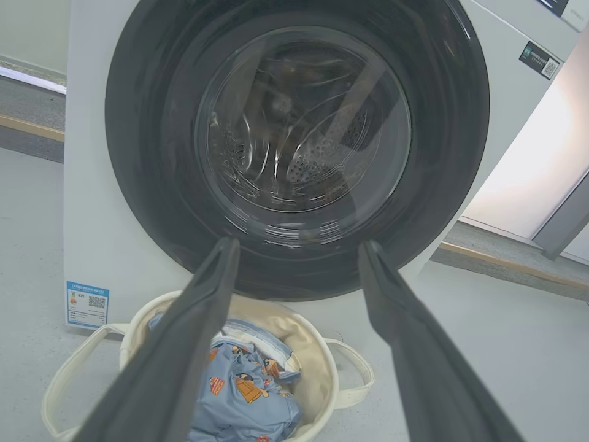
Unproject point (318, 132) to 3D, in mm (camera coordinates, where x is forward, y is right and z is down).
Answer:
(450, 34, -131)

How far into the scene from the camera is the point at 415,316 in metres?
0.07

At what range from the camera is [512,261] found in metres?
1.51

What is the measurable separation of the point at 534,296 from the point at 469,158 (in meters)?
1.59

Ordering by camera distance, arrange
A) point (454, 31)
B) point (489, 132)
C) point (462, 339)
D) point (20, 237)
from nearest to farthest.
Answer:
point (454, 31)
point (489, 132)
point (20, 237)
point (462, 339)

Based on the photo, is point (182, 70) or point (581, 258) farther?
point (581, 258)

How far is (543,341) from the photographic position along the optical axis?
1.20m

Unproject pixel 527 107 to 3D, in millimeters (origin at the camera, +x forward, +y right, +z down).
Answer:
(413, 334, -163)

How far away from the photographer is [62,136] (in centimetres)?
102.1

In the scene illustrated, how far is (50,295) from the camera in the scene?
0.64 metres

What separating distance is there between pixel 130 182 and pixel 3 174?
849 mm

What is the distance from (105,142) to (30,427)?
43.7 centimetres

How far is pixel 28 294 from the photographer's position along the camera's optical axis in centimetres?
62.4

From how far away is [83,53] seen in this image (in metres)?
0.34

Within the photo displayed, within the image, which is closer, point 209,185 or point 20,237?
point 209,185

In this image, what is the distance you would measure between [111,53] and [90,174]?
0.525ft

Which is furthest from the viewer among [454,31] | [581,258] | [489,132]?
[581,258]

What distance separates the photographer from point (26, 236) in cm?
75.0

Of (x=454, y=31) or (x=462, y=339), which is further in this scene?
(x=462, y=339)

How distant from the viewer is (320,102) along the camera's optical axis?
1.389 feet

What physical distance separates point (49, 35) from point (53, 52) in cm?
5.4

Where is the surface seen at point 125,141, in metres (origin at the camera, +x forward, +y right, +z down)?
(0.374, -0.206, -0.097)

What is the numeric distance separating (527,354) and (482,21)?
48.01 inches
